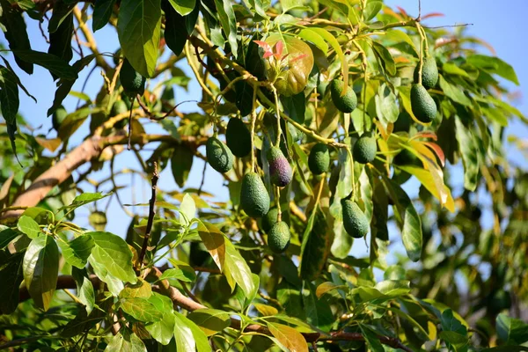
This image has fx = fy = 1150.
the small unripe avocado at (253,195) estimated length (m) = 0.09
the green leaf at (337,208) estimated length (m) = 0.29
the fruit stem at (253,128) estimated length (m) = 0.18
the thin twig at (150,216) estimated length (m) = 0.21
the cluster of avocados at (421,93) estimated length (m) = 0.14
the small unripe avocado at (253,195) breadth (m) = 0.06
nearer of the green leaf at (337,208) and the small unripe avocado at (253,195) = small unripe avocado
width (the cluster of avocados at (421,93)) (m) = 0.06
